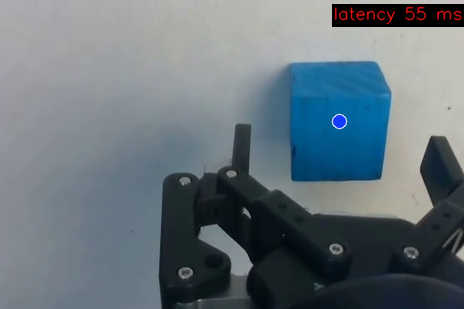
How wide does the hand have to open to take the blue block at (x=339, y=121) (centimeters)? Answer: 4.9
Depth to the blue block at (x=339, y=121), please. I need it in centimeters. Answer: 25.6
